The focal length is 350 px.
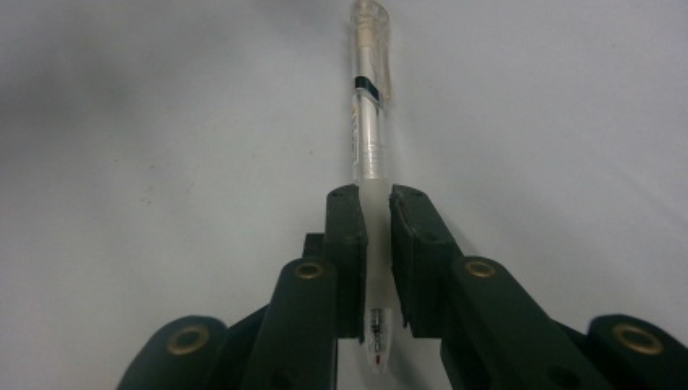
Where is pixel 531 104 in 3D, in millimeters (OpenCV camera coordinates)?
(68, -32, 127)

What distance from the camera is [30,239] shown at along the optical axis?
5.28 inches

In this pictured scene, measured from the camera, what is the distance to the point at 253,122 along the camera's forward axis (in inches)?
5.54

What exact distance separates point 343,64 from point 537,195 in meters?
0.089

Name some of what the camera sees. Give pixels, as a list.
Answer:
- clear-barrelled pen (369, 122)

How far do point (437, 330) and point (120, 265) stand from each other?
4.37 inches

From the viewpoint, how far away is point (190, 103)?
5.89 inches

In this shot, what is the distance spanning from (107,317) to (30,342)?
2.8 cm

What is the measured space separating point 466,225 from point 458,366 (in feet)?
0.180

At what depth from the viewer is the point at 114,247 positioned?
5.02 inches

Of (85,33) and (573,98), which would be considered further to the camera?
(85,33)

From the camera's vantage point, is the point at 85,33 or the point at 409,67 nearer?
the point at 409,67

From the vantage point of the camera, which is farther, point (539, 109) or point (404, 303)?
point (539, 109)

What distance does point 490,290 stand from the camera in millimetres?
62

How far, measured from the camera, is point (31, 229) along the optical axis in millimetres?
136

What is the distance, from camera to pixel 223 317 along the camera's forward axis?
0.112 metres

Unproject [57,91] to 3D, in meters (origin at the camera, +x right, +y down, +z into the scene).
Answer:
(-0.134, -0.048, 0.164)

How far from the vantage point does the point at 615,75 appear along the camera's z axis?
0.127 m
